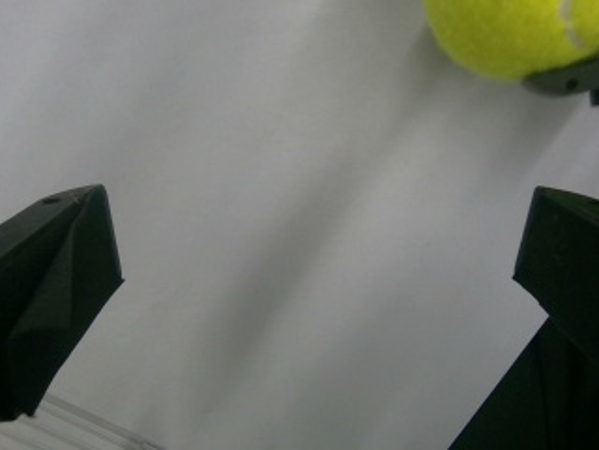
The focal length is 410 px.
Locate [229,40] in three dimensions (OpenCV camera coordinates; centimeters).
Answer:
(-3.0, -7.8, 17.2)

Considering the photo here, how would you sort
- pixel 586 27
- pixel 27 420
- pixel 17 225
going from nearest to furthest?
pixel 17 225 → pixel 586 27 → pixel 27 420

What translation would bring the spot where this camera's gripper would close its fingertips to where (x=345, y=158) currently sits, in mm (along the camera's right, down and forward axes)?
(16, -25, 74)

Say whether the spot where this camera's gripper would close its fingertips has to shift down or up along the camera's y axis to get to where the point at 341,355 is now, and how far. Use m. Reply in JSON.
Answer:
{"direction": "down", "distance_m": 0.068}

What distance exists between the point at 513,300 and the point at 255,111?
151 mm

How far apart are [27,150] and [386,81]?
6.29 inches

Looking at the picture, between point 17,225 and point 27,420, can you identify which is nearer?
point 17,225

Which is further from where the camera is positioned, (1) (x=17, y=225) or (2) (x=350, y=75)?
(2) (x=350, y=75)

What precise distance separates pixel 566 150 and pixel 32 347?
0.691 feet

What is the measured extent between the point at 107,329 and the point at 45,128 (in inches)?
3.72

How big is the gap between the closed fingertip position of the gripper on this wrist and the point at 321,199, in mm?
77

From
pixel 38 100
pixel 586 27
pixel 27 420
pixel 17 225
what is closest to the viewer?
pixel 17 225

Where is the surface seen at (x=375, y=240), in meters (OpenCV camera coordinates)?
(0.035, 0.007, 0.188)

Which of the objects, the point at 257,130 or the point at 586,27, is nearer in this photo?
the point at 586,27

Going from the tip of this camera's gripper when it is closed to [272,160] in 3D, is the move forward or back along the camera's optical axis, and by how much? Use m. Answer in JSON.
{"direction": "forward", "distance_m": 0.073}

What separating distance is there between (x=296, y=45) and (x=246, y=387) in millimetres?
160

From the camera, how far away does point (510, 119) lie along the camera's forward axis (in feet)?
0.595

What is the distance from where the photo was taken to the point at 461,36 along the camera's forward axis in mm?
119

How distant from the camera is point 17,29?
0.168m

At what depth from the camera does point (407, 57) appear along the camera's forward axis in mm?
175

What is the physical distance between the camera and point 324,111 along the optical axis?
0.584ft

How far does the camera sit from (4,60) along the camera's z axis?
170 millimetres

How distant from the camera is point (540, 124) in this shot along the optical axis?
0.597 ft

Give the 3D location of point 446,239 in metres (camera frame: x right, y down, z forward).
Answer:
(0.069, 0.007, 0.189)

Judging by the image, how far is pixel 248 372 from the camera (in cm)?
19.7

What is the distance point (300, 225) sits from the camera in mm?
186

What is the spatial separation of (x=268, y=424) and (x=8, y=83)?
0.196 meters
